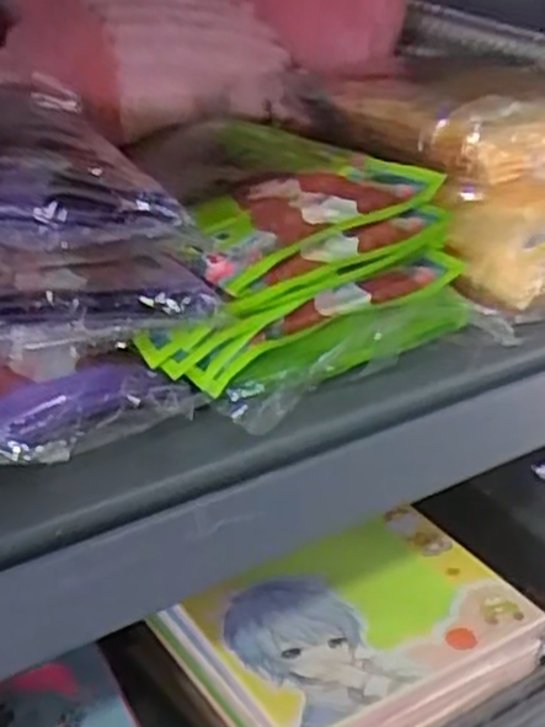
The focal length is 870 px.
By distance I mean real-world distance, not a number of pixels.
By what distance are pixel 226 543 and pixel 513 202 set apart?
193 millimetres

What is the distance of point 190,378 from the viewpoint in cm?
29.8

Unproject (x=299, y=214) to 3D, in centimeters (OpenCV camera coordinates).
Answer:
(1.0, -5.2, 32.9)

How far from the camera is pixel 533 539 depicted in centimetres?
54.8

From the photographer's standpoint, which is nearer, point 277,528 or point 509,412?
point 277,528

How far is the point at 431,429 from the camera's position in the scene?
0.316 meters

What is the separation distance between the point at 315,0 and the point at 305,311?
23.0 centimetres

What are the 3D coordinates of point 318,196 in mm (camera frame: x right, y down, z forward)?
(17, -60, 338)

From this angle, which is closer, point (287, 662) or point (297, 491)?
point (297, 491)

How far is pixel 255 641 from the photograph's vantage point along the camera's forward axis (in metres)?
0.437

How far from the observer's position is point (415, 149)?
38.1 cm

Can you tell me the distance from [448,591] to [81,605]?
0.928ft

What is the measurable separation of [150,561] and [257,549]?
3.6 centimetres

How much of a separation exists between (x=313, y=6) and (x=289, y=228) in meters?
0.205

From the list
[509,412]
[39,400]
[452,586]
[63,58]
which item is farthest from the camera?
[452,586]

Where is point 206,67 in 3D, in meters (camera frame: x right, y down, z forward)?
(-0.031, -0.138, 0.451)

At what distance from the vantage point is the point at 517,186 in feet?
1.194

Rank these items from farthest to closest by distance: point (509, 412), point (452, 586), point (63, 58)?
point (452, 586) → point (63, 58) → point (509, 412)

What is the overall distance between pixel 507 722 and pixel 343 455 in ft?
0.940

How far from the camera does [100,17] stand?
16.78 inches

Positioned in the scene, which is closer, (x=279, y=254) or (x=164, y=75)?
(x=279, y=254)

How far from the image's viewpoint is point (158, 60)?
432 mm

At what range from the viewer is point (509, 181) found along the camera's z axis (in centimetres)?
36.3
